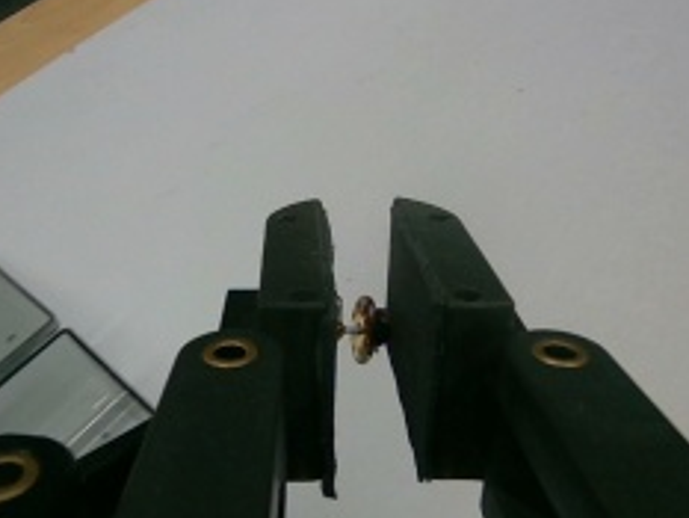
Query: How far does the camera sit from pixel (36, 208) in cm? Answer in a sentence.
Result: Pixel (36, 208) sits about 31.2 centimetres away.
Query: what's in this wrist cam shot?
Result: A dark two-jaw gripper is holding or closing around a small shiny brass-coloured piece above a plain white surface, with clear or grey dark-edged panels at the left edge.
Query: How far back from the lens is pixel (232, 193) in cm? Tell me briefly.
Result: About 31.1 centimetres from the camera.
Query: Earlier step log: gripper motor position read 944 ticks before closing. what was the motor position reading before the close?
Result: It read 944 ticks before closing.
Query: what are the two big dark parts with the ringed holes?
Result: gripper fingers
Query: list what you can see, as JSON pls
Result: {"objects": ["dark gripper jaws", "small brass-coloured metallic piece", "white surface", "grey dark-edged rectangular panels", "strip of wood-coloured surface"]}
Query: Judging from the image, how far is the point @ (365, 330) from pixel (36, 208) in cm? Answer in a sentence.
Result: That's roughly 26.8 centimetres.
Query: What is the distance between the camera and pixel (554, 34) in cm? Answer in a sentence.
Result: Its depth is about 36.9 centimetres.
